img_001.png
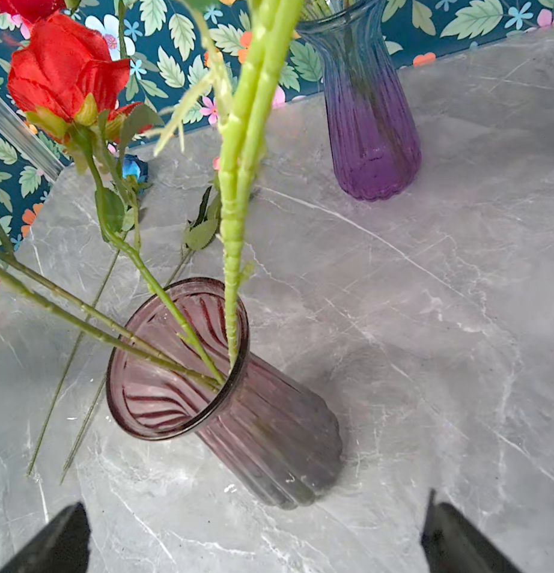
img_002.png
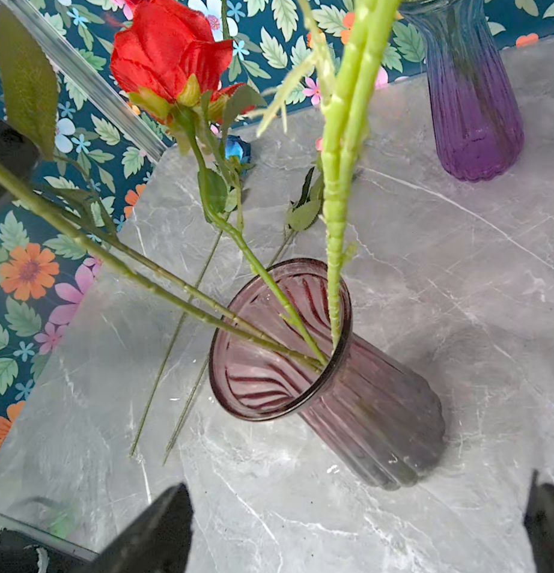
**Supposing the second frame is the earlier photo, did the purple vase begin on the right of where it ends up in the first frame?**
yes

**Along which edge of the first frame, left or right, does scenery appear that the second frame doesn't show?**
right

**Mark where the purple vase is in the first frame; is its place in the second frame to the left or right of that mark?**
right

